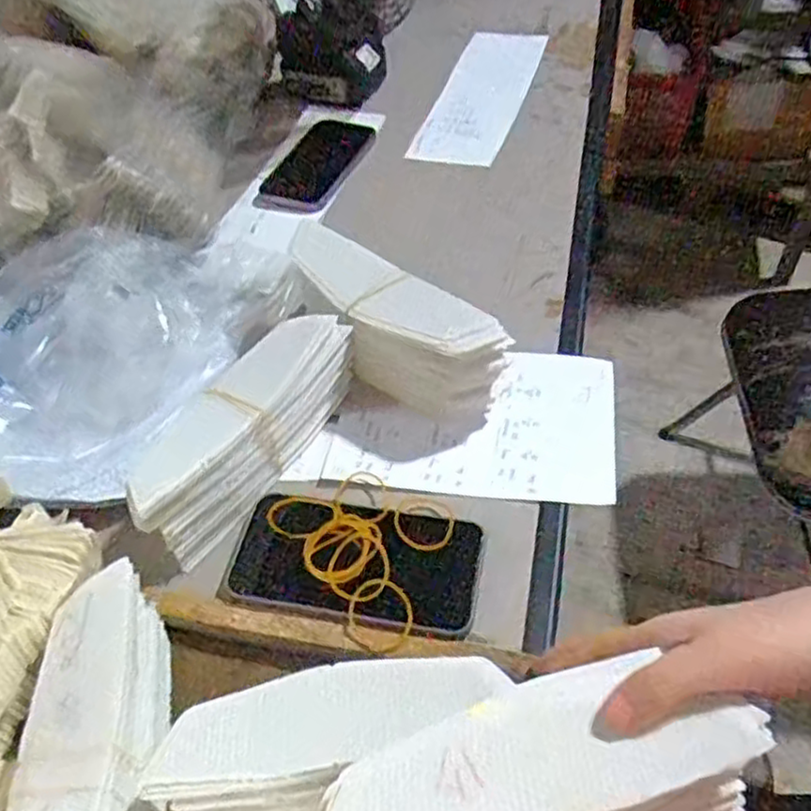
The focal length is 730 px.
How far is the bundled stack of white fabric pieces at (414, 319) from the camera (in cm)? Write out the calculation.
Endpoints: (289, 249), (504, 365)
True size ≈ 18.5 cm
Size in pixels = √((504 - 289)² + (365 - 249)²) = 244 px
Distance from the camera = focal length · true size / size in pixels = 730 · 18.5 / 244 = 55.3 cm
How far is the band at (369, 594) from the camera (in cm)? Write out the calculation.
Endpoints: (378, 576), (378, 656)
True size ≈ 4.9 cm
Size in pixels = 656 - 576 = 80 px
Distance from the camera = focal length · true size / size in pixels = 730 · 4.9 / 80 = 44.7 cm
